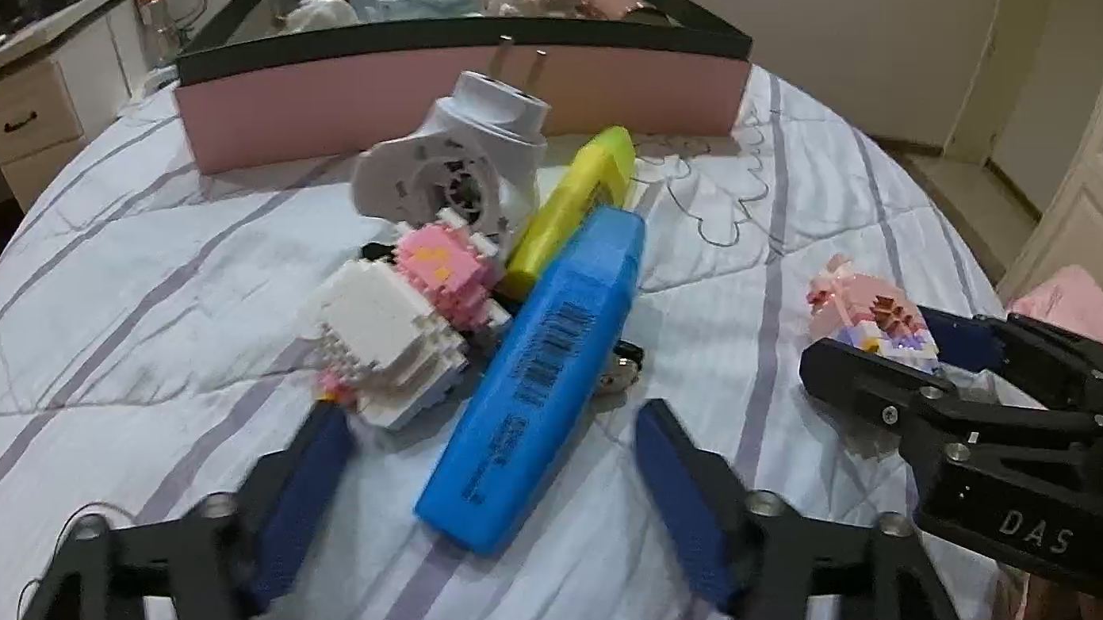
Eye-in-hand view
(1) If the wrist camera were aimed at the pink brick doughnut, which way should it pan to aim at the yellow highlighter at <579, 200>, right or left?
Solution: left
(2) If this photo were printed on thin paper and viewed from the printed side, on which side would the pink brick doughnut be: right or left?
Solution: right
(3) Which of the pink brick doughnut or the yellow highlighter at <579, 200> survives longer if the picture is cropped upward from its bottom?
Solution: the yellow highlighter
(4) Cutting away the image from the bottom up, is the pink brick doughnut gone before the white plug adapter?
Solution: yes
